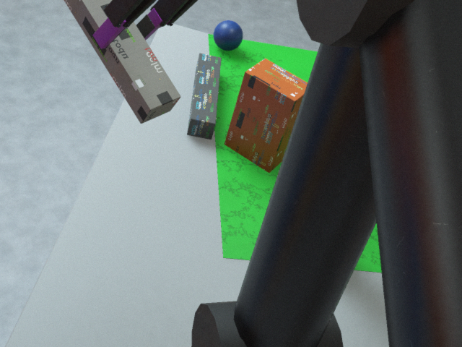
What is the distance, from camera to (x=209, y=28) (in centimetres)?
311.8

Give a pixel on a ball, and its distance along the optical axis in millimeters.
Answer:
(228, 35), 1269 millimeters

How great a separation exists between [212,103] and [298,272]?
656 mm

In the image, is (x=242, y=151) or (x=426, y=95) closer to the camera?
(x=426, y=95)

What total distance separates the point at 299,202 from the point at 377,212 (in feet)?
0.40

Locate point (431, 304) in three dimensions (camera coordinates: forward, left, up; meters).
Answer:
(0.300, -0.092, -0.060)

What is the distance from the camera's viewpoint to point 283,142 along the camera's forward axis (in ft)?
3.42

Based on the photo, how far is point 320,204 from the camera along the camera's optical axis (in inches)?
17.89

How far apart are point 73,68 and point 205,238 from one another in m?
1.90

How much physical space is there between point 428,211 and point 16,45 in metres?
2.63

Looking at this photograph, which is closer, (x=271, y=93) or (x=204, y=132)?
(x=271, y=93)

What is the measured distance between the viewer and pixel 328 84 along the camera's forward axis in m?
0.41

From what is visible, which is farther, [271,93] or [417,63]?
[271,93]

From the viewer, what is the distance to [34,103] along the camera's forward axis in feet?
8.05

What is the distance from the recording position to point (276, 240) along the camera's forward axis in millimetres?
496

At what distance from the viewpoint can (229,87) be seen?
1.22m

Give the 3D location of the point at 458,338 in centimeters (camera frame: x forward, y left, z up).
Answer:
(29.1, -10.1, -7.3)

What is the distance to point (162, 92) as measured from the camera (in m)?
0.72
